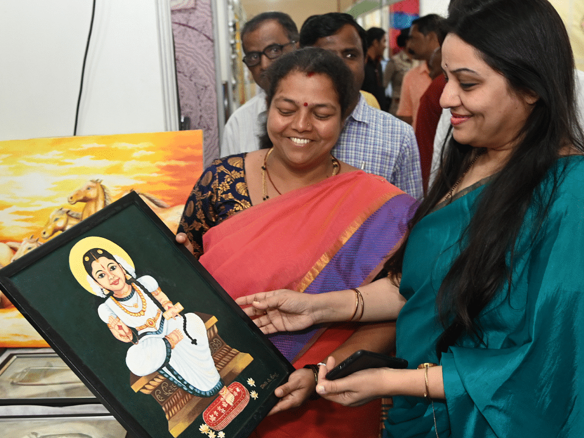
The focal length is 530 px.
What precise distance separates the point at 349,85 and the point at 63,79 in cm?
112

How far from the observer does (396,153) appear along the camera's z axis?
232 cm

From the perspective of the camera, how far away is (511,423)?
3.53 ft

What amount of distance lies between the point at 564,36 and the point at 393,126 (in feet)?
4.23

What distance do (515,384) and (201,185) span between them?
1.06m

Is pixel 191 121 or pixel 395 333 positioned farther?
pixel 191 121

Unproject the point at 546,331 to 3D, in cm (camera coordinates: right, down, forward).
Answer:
(47, 21, 103)

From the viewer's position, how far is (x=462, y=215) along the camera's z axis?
1.19 metres

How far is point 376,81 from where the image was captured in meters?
5.47

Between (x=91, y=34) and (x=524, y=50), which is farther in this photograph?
(x=91, y=34)

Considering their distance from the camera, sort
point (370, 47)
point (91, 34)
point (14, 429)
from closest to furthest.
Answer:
point (14, 429) < point (91, 34) < point (370, 47)

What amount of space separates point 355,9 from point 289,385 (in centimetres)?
699

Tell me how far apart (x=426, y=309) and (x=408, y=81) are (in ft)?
12.6

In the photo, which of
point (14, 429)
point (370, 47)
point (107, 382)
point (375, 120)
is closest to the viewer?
point (107, 382)

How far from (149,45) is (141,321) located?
127 centimetres

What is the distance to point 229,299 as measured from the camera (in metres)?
1.28

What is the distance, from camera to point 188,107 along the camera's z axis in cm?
257

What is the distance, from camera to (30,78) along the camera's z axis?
2016 mm

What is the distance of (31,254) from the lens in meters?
1.03

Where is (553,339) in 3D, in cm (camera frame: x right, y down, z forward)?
(49, 22, 103)

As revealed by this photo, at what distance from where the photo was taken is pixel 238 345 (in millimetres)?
1229

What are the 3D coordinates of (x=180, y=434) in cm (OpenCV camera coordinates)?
(-22, 43, 106)

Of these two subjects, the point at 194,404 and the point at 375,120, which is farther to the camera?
the point at 375,120
